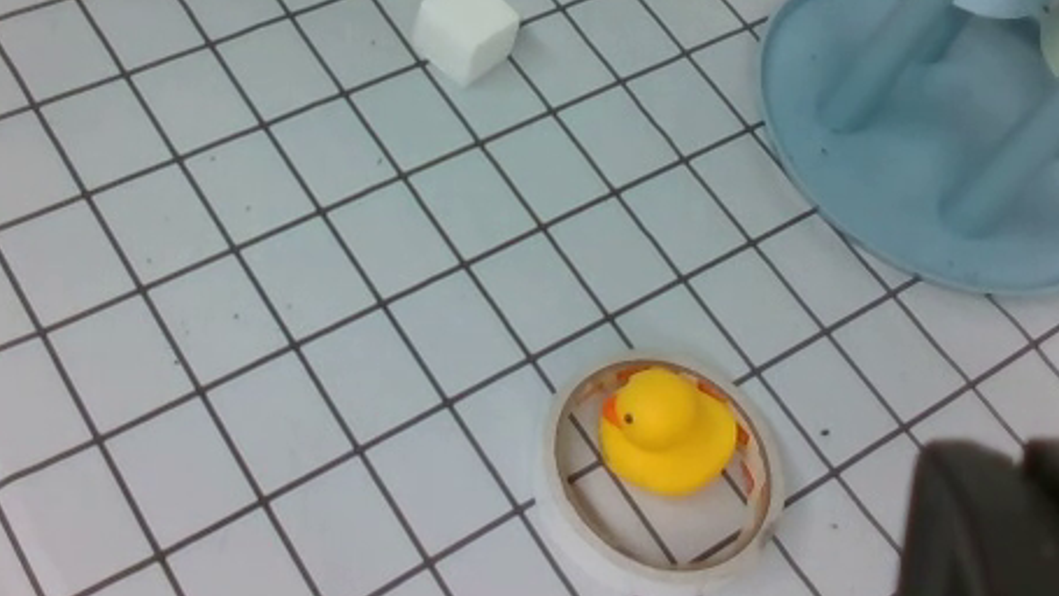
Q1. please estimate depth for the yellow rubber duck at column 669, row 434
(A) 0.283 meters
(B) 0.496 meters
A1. B

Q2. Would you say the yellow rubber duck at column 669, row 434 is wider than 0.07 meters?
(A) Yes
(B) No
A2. B

